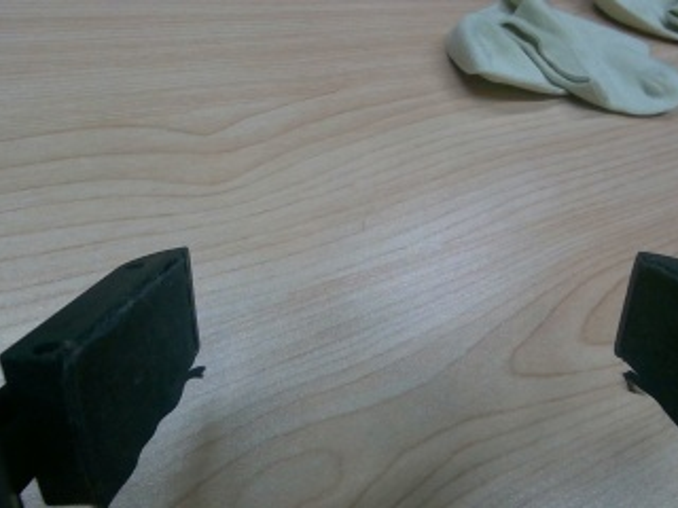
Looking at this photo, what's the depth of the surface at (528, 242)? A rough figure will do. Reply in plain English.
It's about 6 inches away.
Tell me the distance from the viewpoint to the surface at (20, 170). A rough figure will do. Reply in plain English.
The camera is 6 inches from the surface at (20, 170).
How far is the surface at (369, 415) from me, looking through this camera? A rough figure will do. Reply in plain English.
I'd say 4 inches.
